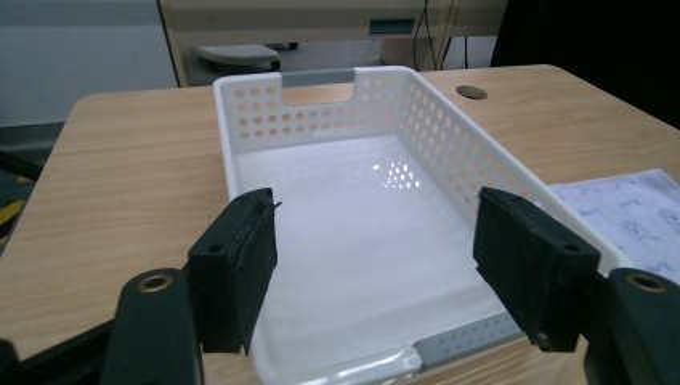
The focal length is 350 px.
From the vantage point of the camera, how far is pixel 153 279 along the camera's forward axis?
0.07m

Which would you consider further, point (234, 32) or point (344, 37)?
point (344, 37)

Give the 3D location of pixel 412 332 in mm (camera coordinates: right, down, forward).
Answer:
(50, 97, 240)

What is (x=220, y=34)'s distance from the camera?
1305 millimetres

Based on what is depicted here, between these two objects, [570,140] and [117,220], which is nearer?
[117,220]

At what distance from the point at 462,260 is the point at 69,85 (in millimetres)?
1411

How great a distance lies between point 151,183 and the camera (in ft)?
1.10

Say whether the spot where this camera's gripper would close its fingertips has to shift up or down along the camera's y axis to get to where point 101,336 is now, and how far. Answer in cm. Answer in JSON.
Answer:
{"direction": "down", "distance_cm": 1.8}

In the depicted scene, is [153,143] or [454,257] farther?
[153,143]

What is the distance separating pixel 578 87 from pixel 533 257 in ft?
2.18

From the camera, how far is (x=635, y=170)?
415 millimetres

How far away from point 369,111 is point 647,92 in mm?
1001

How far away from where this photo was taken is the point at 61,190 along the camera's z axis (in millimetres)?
321

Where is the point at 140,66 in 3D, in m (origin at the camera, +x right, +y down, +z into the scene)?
(-0.716, -0.452, 1.237)

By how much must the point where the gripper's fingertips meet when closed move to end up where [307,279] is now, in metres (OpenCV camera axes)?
(-0.035, 0.059, 0.152)

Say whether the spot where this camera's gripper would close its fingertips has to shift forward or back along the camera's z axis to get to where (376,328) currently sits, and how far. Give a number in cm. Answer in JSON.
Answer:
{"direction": "forward", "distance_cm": 12.7}

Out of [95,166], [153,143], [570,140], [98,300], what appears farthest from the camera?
[570,140]

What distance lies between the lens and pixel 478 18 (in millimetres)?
1551

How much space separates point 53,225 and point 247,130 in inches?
7.34

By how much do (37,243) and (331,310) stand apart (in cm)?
24.1

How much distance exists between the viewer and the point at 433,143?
0.35 m

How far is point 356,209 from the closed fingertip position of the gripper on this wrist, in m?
0.21

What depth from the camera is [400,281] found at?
271 mm

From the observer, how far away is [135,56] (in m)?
1.21

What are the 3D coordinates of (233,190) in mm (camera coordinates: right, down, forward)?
(-66, -2, 216)

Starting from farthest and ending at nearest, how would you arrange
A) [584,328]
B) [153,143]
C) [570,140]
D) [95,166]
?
[570,140]
[153,143]
[95,166]
[584,328]

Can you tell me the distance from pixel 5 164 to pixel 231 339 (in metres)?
1.41
